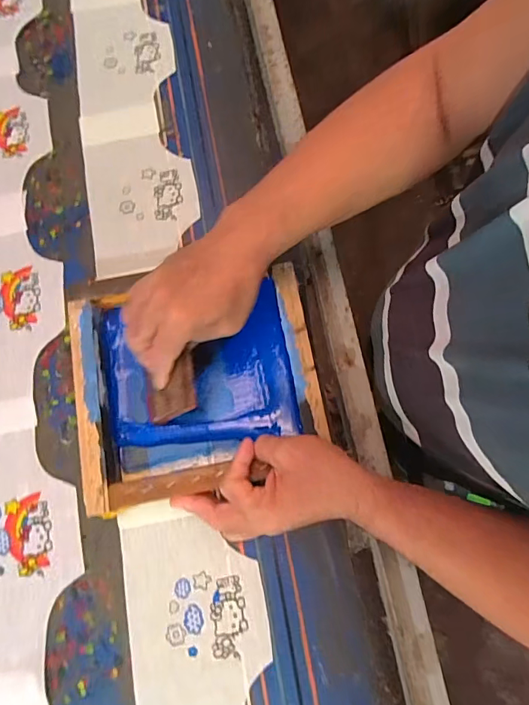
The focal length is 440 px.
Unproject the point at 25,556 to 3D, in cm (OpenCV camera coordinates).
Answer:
(-25.0, 21.3, 46.0)

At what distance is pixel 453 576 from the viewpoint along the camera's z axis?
368 mm

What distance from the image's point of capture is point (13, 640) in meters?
0.437

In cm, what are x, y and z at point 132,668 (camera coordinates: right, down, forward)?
(-12.9, 30.7, 42.9)

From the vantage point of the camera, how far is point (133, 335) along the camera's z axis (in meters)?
0.417

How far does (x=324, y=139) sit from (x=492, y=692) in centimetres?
149.9

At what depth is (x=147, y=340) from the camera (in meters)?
0.413

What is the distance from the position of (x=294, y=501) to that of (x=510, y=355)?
0.673 ft

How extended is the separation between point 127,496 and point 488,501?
15.75 inches

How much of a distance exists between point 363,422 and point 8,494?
39.7 cm

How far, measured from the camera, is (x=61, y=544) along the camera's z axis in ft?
1.508

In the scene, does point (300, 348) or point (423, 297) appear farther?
point (300, 348)

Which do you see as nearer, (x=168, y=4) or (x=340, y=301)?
(x=340, y=301)

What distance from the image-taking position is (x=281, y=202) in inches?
15.24

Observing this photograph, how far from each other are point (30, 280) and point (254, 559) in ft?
1.371

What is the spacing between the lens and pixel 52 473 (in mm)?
480

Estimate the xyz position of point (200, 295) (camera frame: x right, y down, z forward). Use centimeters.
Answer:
(-5.5, -4.9, 38.0)

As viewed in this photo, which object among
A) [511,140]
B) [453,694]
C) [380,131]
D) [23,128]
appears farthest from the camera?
[453,694]

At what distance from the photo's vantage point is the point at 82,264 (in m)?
0.543

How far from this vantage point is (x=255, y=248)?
38.6 cm

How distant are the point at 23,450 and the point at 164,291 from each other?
0.264 metres

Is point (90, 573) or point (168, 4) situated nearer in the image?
point (90, 573)

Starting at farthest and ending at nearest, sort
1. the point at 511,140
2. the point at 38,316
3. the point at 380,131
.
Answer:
the point at 38,316 > the point at 380,131 > the point at 511,140
